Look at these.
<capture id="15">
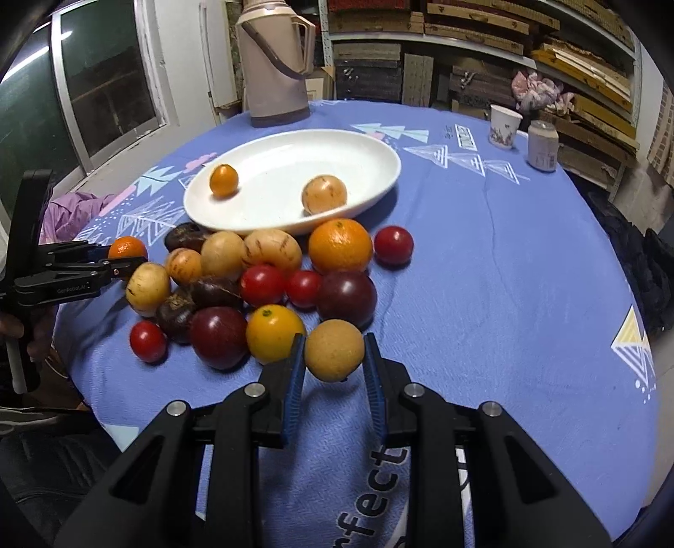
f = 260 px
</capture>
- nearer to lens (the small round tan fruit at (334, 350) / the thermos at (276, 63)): The small round tan fruit
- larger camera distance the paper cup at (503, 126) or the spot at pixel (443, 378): The paper cup at (503, 126)
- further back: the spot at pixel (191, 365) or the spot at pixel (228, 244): The spot at pixel (228, 244)
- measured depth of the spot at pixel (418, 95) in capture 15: 1.128 m
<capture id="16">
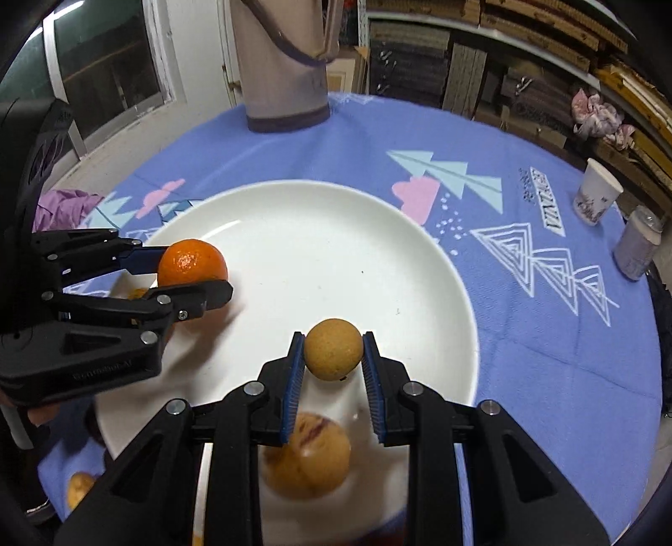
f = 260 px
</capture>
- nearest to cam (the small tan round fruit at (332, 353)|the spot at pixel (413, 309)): The small tan round fruit at (332, 353)
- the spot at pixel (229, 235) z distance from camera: 0.207 m
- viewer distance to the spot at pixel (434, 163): 0.296 m
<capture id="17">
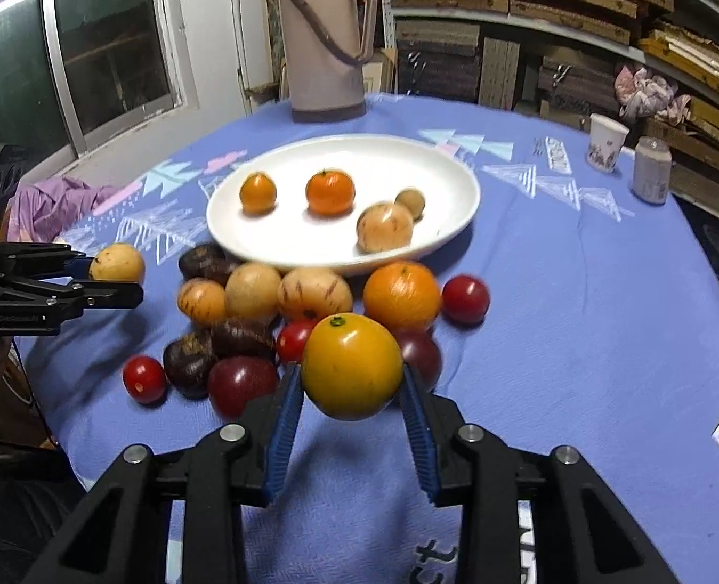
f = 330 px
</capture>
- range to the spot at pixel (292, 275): 0.192 m
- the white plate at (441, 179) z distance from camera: 0.325 m
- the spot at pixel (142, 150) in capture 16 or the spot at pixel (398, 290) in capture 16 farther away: The spot at pixel (142, 150) in capture 16
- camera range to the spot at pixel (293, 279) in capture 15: 0.176 m
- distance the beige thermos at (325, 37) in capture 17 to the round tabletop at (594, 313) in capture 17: 0.568 m
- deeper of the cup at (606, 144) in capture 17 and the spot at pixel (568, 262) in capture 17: The cup at (606, 144) in capture 17
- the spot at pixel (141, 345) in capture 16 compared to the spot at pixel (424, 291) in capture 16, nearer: The spot at pixel (141, 345) in capture 16
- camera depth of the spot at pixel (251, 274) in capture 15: 0.168 m
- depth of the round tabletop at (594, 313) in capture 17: 0.207 m
